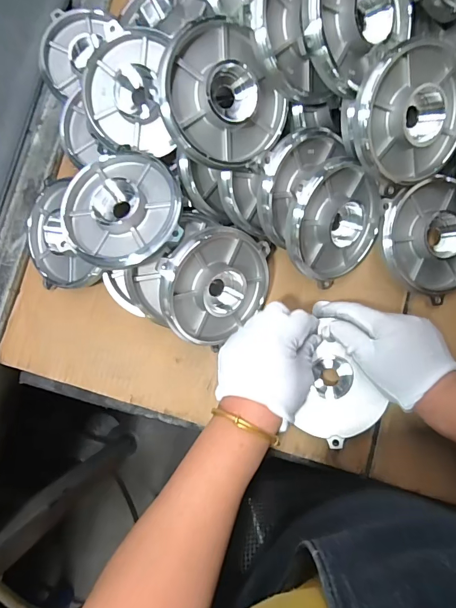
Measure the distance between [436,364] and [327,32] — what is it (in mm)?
282

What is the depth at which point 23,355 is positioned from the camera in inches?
16.66

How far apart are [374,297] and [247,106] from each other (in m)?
0.223

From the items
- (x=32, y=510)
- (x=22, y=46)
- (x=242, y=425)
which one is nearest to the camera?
(x=242, y=425)

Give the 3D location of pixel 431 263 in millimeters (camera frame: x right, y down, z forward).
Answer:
(203, -40, 389)

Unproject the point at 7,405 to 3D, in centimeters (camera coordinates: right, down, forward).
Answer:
(-26.2, 12.0, 46.2)

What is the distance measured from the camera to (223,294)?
37.6cm

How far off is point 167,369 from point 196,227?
5.93 inches

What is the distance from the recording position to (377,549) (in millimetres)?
193

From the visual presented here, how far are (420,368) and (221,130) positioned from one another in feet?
0.851

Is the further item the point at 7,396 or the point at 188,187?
the point at 7,396

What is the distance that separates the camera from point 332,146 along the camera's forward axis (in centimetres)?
37.2

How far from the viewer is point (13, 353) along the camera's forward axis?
424mm

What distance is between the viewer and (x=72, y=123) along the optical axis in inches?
16.46

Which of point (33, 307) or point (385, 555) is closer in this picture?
point (385, 555)

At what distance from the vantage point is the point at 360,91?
0.313m

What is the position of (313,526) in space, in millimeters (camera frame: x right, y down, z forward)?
(70, 181, 317)

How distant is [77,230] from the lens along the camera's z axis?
36.4 cm

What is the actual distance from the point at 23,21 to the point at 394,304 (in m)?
0.596

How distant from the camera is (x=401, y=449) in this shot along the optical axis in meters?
0.386

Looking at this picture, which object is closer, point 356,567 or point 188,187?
point 356,567

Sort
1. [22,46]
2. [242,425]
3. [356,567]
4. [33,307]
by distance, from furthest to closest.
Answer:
[22,46], [33,307], [242,425], [356,567]

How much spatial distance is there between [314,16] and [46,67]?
30.5 centimetres
